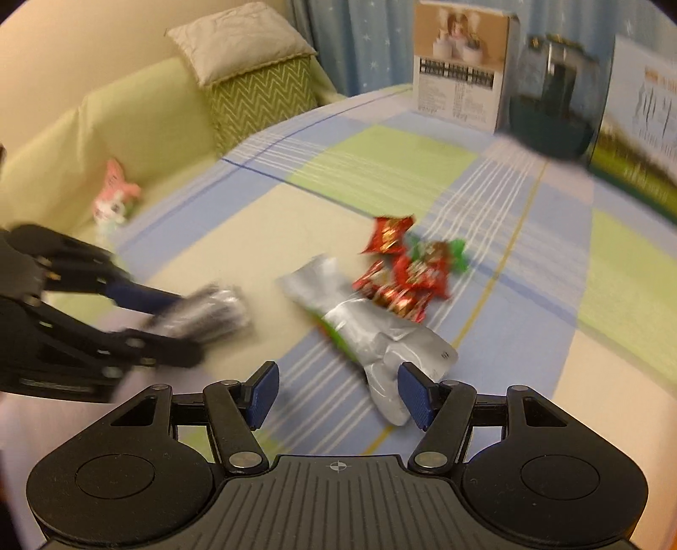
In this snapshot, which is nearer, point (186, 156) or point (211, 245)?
point (211, 245)

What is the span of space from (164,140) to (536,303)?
1.236 meters

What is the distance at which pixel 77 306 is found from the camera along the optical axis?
227 millimetres

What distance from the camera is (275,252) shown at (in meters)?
0.240

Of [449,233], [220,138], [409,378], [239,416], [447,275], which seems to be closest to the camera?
[239,416]

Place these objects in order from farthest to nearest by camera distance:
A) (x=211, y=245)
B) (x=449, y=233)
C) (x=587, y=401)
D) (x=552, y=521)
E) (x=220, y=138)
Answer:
(x=220, y=138) → (x=211, y=245) → (x=449, y=233) → (x=587, y=401) → (x=552, y=521)

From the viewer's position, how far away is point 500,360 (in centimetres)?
16.6

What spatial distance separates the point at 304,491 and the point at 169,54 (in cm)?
138.7

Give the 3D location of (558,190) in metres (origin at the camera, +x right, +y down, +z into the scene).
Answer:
(0.238, -0.110, 0.268)

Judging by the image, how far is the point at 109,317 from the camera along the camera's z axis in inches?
8.46

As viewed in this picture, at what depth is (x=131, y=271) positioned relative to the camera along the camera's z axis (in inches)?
9.76

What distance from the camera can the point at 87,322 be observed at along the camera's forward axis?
214 millimetres

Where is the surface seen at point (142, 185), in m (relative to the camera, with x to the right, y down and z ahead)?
(-0.757, -0.418, 1.023)

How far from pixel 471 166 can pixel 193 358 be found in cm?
31.4

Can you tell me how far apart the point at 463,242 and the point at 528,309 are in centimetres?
6.5

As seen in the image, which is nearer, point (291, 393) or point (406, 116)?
point (291, 393)

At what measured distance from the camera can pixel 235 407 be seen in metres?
0.080

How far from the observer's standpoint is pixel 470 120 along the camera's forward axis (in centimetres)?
37.0

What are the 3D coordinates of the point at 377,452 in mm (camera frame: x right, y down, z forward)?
(20, 79, 143)

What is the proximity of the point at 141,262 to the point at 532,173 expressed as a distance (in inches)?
16.43

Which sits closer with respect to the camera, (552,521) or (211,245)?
(552,521)

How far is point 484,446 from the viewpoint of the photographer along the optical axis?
0.126m

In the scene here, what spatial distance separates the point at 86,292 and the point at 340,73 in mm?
1304
